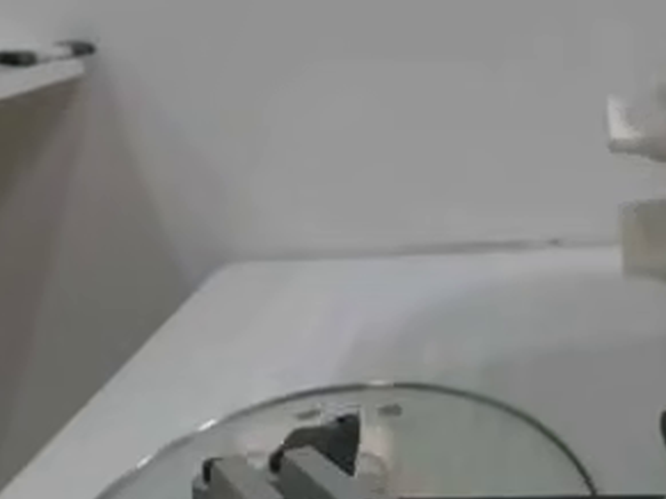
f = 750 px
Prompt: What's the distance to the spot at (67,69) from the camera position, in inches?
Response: 28.1in

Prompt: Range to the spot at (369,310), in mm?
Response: 629mm

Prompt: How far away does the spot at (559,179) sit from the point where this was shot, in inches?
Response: 26.1in

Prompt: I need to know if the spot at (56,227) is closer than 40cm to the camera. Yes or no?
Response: no

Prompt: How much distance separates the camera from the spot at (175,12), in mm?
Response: 699mm

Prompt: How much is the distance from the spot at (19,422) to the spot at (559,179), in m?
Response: 0.667m

